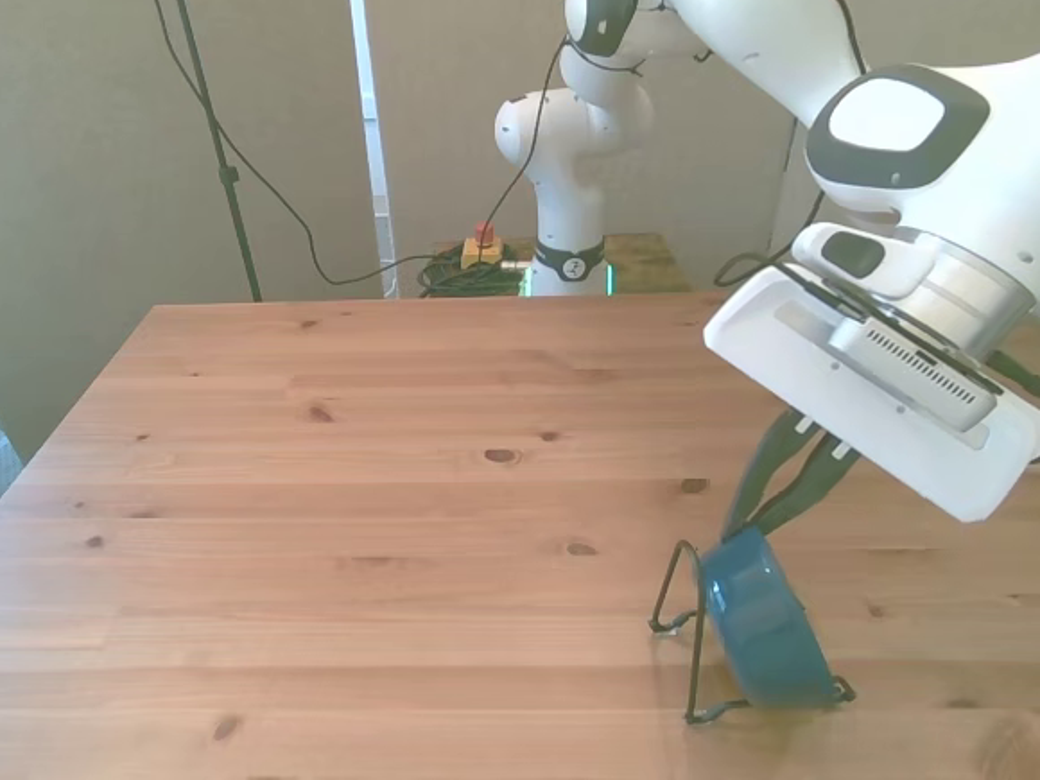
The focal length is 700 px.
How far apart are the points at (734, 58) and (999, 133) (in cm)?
26.5
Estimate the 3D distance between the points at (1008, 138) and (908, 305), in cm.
10.4
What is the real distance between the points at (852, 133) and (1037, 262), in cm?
12.9
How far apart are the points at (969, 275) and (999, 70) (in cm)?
13.3
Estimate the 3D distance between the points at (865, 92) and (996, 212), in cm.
11.7
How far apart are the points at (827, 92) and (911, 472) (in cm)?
34.5
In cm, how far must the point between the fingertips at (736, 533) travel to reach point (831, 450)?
8.3
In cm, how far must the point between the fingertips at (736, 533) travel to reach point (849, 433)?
9.9
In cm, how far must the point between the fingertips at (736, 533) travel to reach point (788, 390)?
10.6
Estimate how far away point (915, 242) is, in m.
0.406
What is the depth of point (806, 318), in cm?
43.7
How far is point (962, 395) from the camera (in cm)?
41.2
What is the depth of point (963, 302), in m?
0.387
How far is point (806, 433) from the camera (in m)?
0.445
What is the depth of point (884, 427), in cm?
42.5
